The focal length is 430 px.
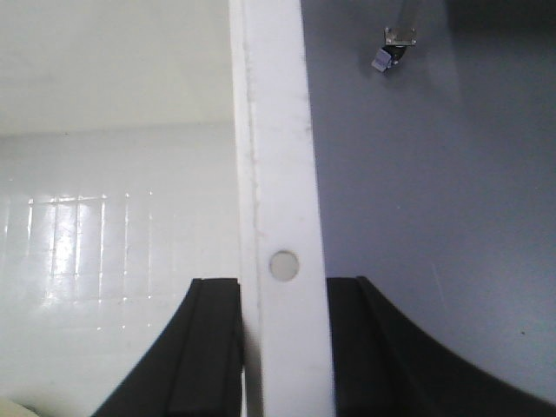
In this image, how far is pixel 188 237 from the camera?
1.008 ft

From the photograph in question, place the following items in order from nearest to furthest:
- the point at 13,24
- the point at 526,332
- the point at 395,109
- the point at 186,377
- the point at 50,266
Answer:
the point at 186,377, the point at 13,24, the point at 50,266, the point at 526,332, the point at 395,109

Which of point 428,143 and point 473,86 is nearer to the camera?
point 428,143

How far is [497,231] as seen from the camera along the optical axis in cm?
107.3

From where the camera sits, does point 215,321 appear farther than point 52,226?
No

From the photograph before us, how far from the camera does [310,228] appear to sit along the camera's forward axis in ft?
0.286

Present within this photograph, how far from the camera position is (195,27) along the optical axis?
0.232m

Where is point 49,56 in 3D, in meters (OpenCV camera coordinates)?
(-0.129, -0.078, 0.248)

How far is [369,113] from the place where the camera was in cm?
141.4

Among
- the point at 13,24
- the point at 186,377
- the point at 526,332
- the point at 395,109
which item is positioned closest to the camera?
the point at 186,377

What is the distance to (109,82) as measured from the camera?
0.898ft

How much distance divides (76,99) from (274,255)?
0.841ft

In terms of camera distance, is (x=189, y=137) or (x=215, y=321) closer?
(x=215, y=321)

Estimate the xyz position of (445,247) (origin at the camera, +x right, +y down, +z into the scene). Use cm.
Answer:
(42.0, 13.5, 106.9)

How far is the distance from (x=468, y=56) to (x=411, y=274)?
0.850 metres

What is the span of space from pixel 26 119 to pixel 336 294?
297 millimetres

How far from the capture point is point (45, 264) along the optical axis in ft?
1.024

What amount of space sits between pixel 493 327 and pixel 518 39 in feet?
2.246

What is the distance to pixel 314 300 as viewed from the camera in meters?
0.082

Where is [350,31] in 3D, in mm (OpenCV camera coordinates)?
(270, -584, 1561)

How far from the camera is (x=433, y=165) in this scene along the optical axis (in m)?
1.064
